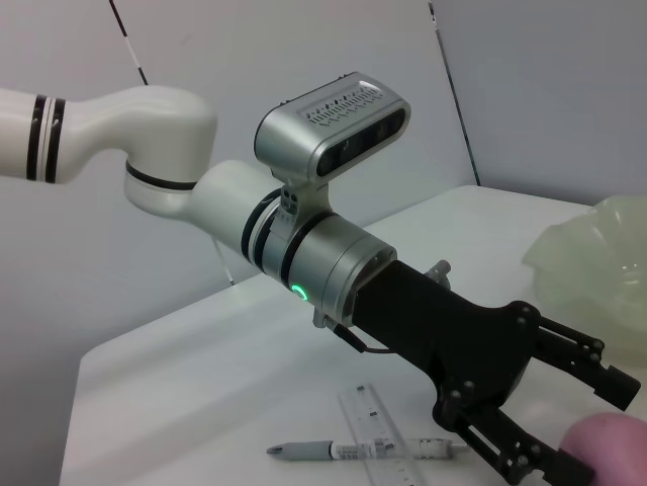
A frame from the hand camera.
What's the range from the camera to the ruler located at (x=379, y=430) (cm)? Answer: Maybe 43.9 cm.
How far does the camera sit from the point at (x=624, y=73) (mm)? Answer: Looks like 607 mm.
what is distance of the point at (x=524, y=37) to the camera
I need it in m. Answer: I'd say 0.724 m.
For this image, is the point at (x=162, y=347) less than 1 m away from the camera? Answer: Yes
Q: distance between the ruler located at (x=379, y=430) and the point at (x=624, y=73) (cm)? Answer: About 42.8 cm.
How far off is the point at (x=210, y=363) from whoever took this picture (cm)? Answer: Approximately 64.4 cm.
